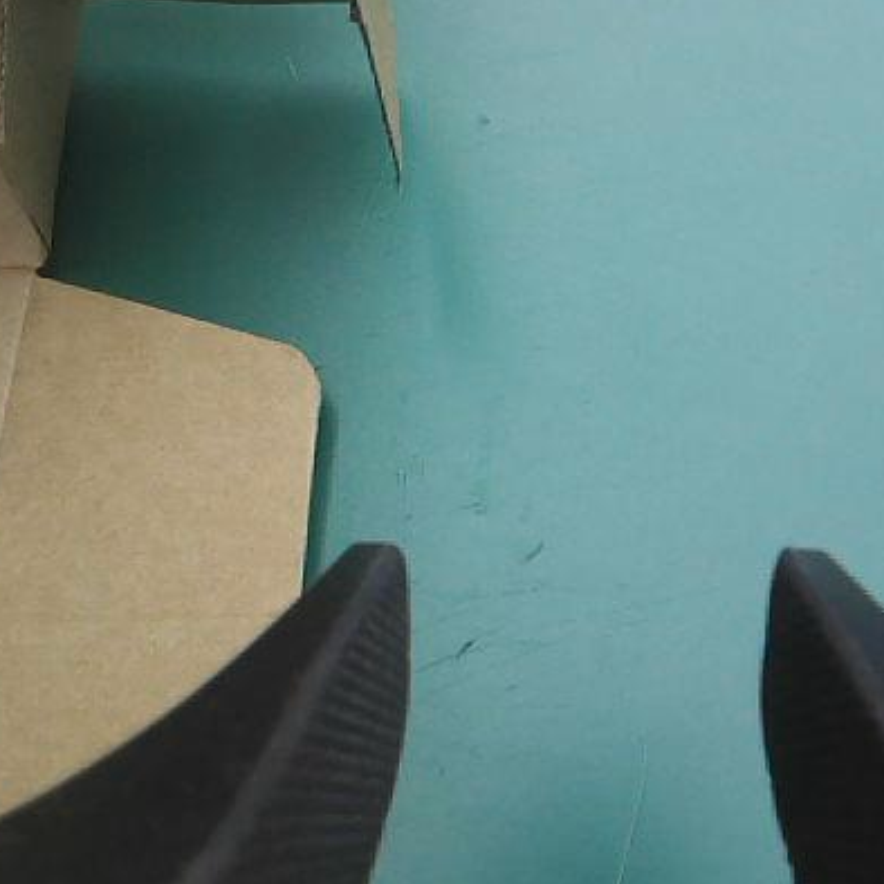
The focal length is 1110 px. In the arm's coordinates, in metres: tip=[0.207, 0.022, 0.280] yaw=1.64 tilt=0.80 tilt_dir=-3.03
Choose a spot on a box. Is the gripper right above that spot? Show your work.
Box: pixel (84, 521)
Going straight down, the gripper lands at: (602, 762)
Gap right in the image ~ -0.150 m
Gap up in the image ~ 0.063 m
Image right, in the arm's axes = (cos(yaw), sin(yaw)) = (cos(1.64), sin(1.64)) = (-0.069, 0.998)
Image up, in the arm's axes = (-sin(yaw), cos(yaw)) = (-0.998, -0.069)
Move = gap right * image right + gap up * image up = -0.150 * (-0.069, 0.998) + 0.063 * (-0.998, -0.069) = (-0.053, -0.154) m
Target = tip + move = (0.207, 0.022) + (-0.053, -0.154) = (0.154, -0.132) m
Distance to move = sqrt((-0.053)**2 + (-0.154)**2) = 0.163 m
Lined up (within 0.02 m)? 0.163 >= 0.02, so no
